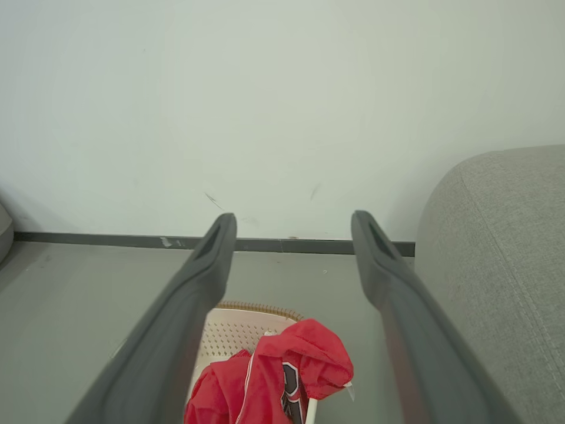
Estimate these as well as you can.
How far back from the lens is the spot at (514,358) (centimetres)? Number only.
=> 21.6
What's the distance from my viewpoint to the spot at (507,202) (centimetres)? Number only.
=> 30.1
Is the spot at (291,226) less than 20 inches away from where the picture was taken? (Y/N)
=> N
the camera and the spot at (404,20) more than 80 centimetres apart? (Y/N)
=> N
